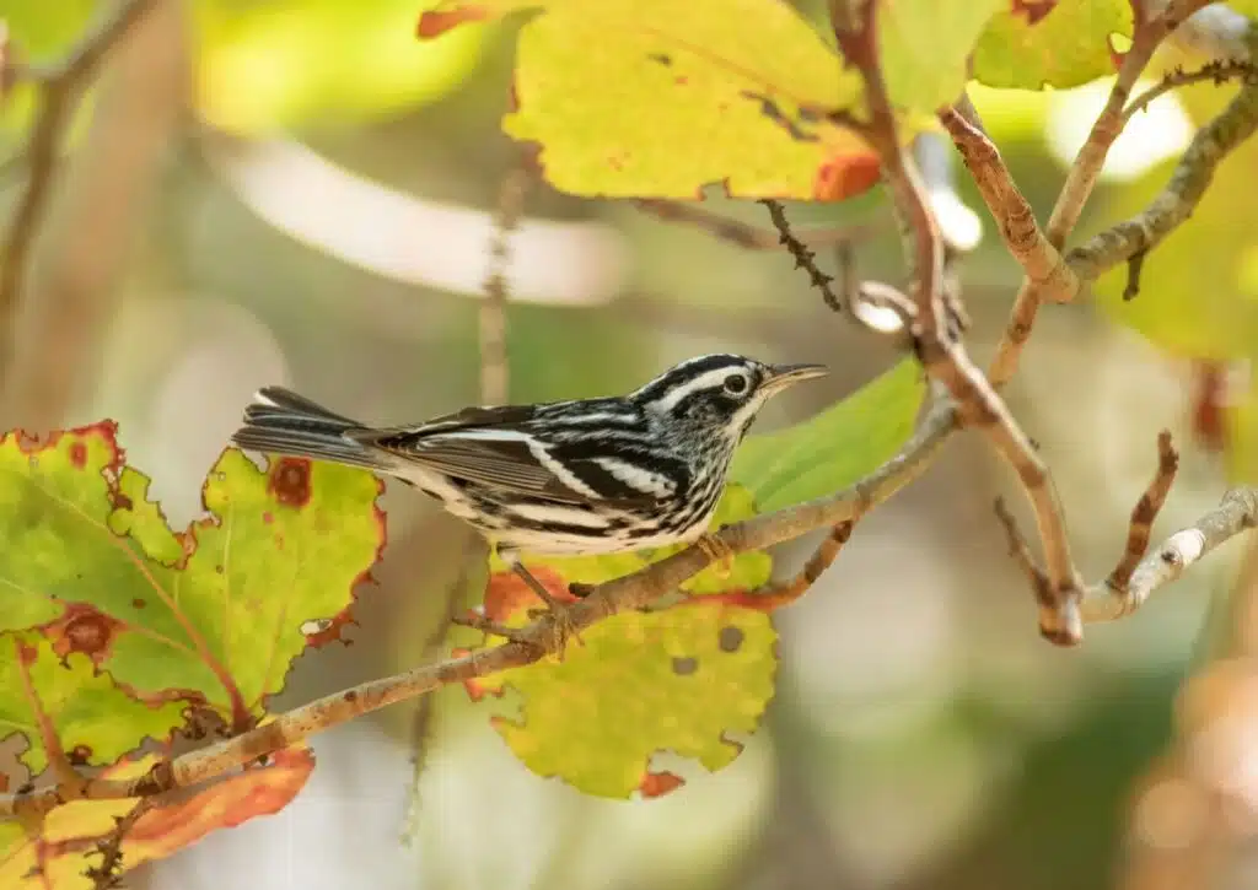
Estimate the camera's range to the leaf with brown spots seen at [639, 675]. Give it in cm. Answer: 45.8
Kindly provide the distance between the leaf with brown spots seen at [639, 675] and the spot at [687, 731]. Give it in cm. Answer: 1.5
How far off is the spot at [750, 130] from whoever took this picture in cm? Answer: 41.8
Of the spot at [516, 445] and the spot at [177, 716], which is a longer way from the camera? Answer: spot at [516, 445]
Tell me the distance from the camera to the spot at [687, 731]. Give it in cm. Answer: 45.7
